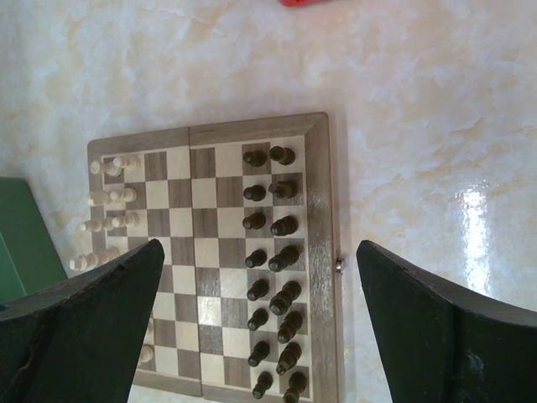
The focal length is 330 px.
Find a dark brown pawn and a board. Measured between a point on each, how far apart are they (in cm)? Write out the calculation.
Dark brown pawn: at (262, 350), depth: about 31.6 cm
Board: at (193, 175), depth: about 34.2 cm
Offset in the image plane: about 18.5 cm
Depth offset = 34.2 - 31.6 = 2.6 cm
Straight-line distance = sqrt(offset in the image plane^2 + depth offset^2) = sqrt(18.5^2 + 2.6^2) = 18.7 cm
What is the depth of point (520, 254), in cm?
27.2
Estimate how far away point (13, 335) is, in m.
0.060
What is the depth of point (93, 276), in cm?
9.7
